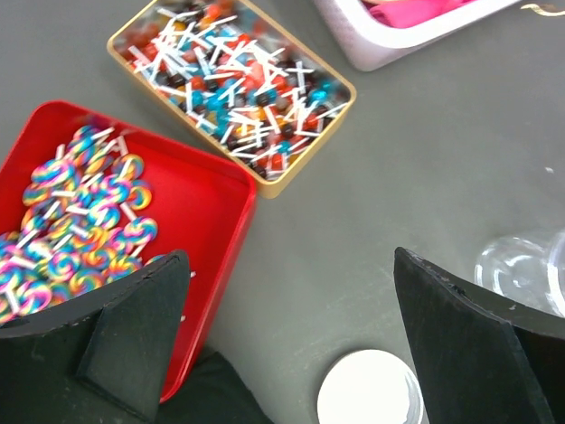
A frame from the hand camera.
<question>Which has more distance from the camera: the point at column 42, row 197 or the point at column 27, row 56?</question>
<answer>point at column 27, row 56</answer>
<question>Say the depth of the point at column 435, row 77. [inches] A rough figure will do.</question>
<answer>14</answer>
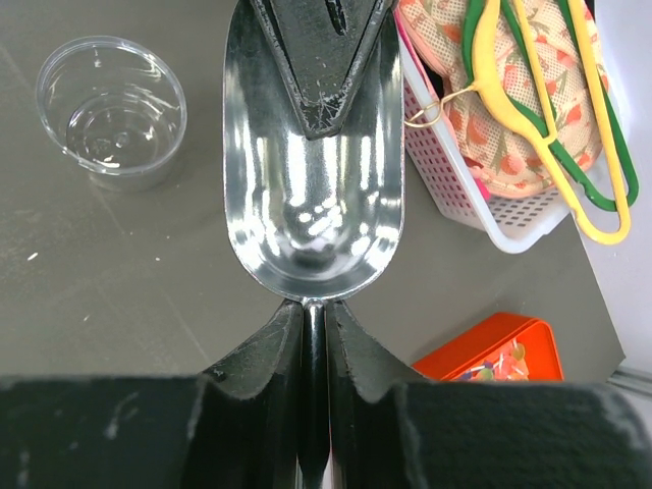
<question>Which has more distance from the camera: the point at column 280, row 72 or the point at column 410, row 324?</question>
<answer>point at column 410, row 324</answer>
<question>Say the depth of the point at column 636, row 204. [inches] A rough figure will do.</question>
<answer>20</answer>
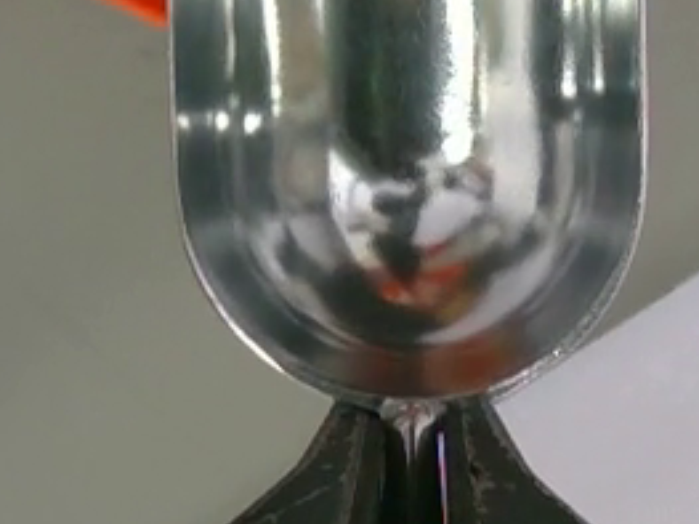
<question>Which has more distance from the camera: the point at column 91, row 27 or the point at column 620, row 121?</question>
<answer>point at column 91, row 27</answer>
<question>Say the depth of the point at column 155, row 94. [inches] A rough figure will do.</question>
<answer>11</answer>
